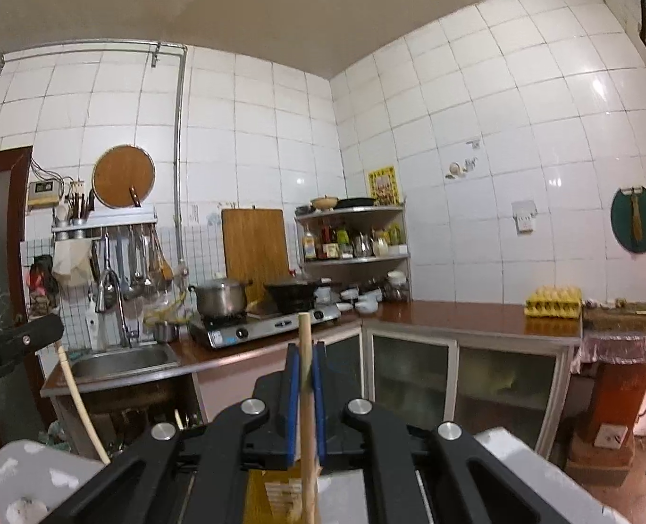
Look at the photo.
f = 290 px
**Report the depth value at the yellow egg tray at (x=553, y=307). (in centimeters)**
99.5 cm or so.

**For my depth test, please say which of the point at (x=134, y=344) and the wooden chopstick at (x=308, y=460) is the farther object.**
the point at (x=134, y=344)

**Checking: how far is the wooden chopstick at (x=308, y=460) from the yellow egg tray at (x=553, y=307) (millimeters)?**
~1389 mm

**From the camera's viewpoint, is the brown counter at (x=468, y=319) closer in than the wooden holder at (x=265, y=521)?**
No.

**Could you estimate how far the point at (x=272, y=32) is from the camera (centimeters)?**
Roughly 155.8 cm from the viewpoint.

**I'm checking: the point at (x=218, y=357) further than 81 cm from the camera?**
Yes.

